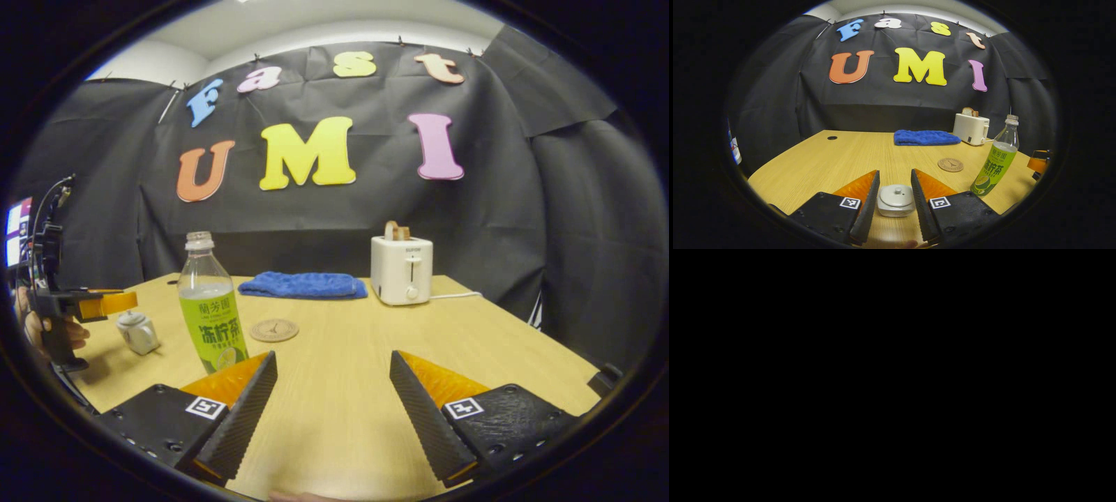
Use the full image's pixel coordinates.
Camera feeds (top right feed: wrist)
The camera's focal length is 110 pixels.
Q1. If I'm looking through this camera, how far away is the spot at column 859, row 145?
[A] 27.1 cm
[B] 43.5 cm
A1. [B] 43.5 cm

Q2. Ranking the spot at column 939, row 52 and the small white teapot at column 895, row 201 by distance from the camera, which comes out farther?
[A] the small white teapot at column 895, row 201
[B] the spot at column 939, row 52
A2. [B] the spot at column 939, row 52

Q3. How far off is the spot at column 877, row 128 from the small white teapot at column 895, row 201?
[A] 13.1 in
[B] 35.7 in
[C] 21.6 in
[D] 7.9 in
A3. [C] 21.6 in

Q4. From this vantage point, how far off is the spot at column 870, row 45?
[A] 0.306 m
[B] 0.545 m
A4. [B] 0.545 m

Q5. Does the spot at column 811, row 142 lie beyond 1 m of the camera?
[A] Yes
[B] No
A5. [B] No

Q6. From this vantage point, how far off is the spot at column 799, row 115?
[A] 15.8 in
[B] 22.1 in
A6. [B] 22.1 in

